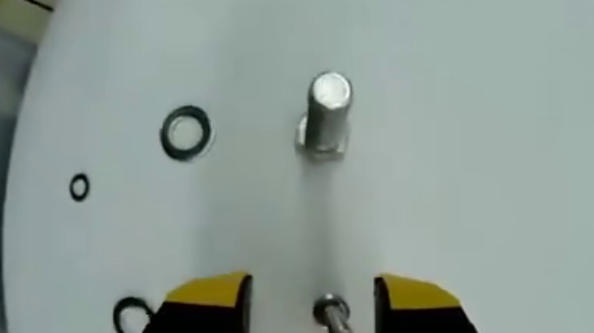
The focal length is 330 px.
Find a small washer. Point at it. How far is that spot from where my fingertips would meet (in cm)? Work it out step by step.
Where the fingertips would meet: at (308, 286), depth ≈ 12.5 cm
Small washer: at (185, 135), depth ≈ 19.5 cm
Ahead = object depth − fingertip depth = 19.5 − 12.5 = 7.0 cm
Right of the fingertips ≈ -7.4 cm
Down from the fingertips ≈ -6.2 cm
Total distance = √(ahead² + right² + down²) = √(7.0² + (-7.4)² + (-6.2)²) = 11.9 cm
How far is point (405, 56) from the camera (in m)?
0.21
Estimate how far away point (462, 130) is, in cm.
19.5
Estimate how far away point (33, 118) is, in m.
0.20
